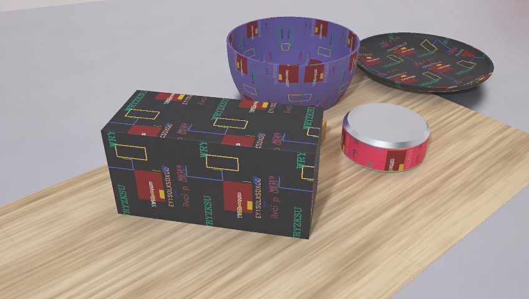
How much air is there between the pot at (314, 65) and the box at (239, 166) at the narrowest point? about 11.2 centimeters
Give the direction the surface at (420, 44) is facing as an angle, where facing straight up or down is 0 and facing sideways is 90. about 26 degrees
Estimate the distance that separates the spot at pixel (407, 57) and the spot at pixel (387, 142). about 28.6 centimeters
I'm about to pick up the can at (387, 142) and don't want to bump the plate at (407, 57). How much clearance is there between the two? about 8.2 centimeters
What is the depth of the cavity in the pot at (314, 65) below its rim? about 6.5 centimeters
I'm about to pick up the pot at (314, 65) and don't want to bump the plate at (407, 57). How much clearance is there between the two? about 2.3 centimeters
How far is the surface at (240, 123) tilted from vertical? about 90 degrees
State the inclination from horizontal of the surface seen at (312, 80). about 87 degrees
